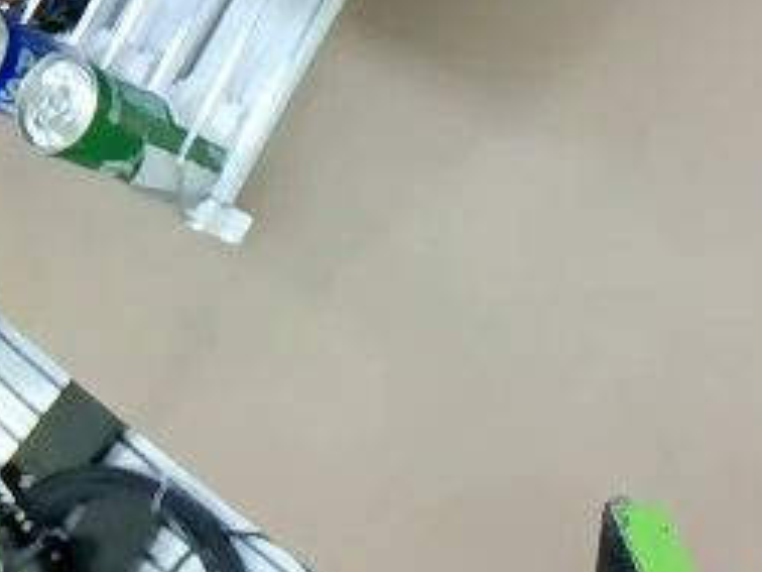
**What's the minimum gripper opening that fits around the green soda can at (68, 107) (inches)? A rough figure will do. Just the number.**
2

